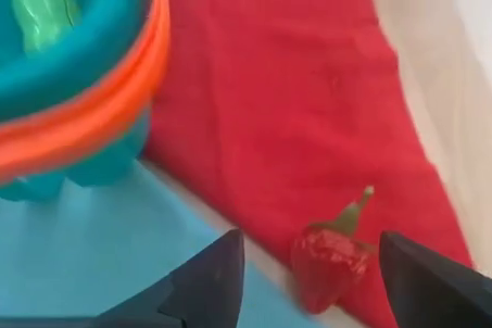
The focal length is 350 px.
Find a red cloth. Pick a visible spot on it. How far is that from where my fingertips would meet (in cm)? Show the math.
Where the fingertips would meet: at (306, 253), depth ≈ 10.9 cm
Red cloth: at (281, 130), depth ≈ 18.6 cm
Forward = object depth - fingertip depth = 18.6 - 10.9 = 7.7 cm
Right of the fingertips ≈ -0.6 cm
Down from the fingertips ≈ -5.1 cm
Total distance = √(forward² + right² + down²) = √(7.7² + (-0.6)² + (-5.1)²) = 9.3 cm
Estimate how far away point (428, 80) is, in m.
0.216
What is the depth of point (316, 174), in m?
0.177
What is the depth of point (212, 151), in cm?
17.6
